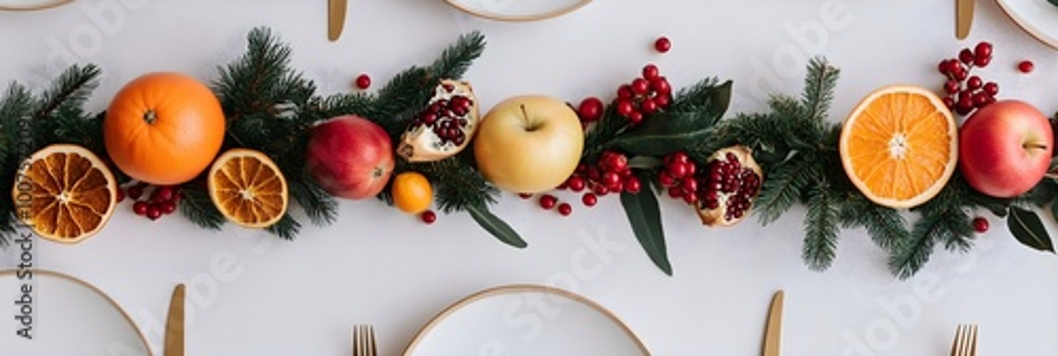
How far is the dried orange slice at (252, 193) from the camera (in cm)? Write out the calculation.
Edges: (207, 188), (288, 188)
Real size ≈ 8.7 cm
Apparent size = 288 - 207 = 81 px
Focal length ≈ 1010 px
Depth = focal length × real size / apparent size = 1010 × 8.7 / 81 = 108.5 cm
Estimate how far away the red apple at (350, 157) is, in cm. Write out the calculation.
Edges: (306, 157), (395, 157)
Real size ≈ 9.4 cm
Apparent size = 395 - 306 = 89 px
Depth = focal length × real size / apparent size = 1010 × 9.4 / 89 = 106.7 cm
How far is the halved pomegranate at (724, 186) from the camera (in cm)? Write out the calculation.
Edges: (728, 146), (728, 226)
Real size ≈ 8.8 cm
Apparent size = 226 - 146 = 80 px
Depth = focal length × real size / apparent size = 1010 × 8.8 / 80 = 111.1 cm
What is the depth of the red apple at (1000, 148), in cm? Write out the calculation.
Edges: (1006, 99), (1006, 198)
Real size ≈ 10.7 cm
Apparent size = 198 - 99 = 99 px
Depth = focal length × real size / apparent size = 1010 × 10.7 / 99 = 109.2 cm
